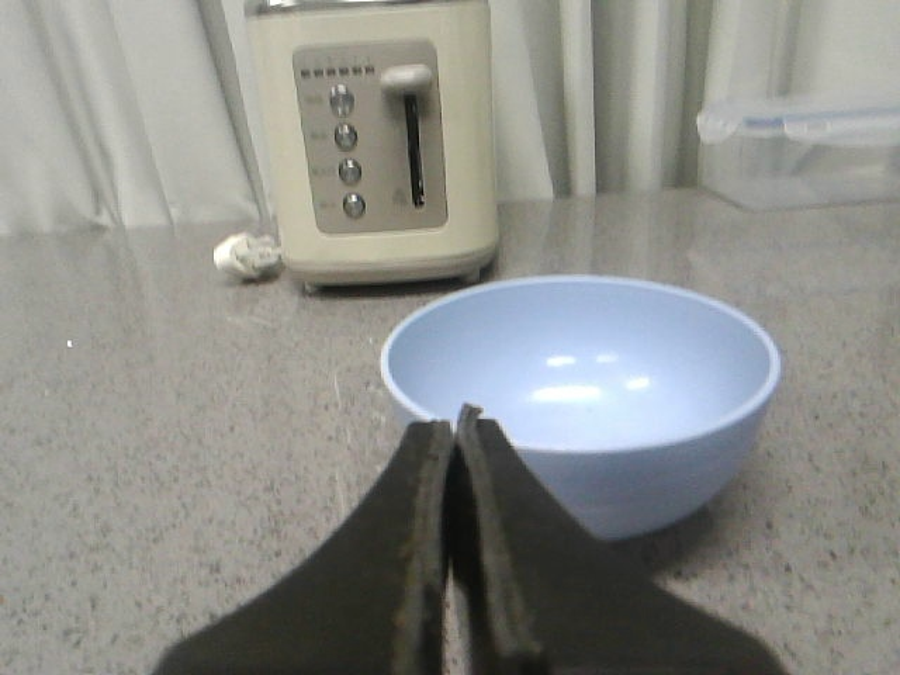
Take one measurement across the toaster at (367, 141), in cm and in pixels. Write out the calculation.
Physical size ≈ 14.0 cm
Edges: (266, 146), (492, 137)
Apparent size = √((492 - 266)² + (146 - 137)²) = 226 px
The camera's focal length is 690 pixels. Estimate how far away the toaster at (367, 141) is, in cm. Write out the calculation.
Depth = focal length × physical size / apparent size = 690 × 14.0 / 226 = 42.7 cm
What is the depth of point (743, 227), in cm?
55.0
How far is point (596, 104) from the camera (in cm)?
67.1
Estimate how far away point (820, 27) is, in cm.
64.0
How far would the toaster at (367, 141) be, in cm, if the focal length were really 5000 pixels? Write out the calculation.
Depth = focal length × physical size / apparent size = 5000 × 14.0 / 226 = 309.7 cm
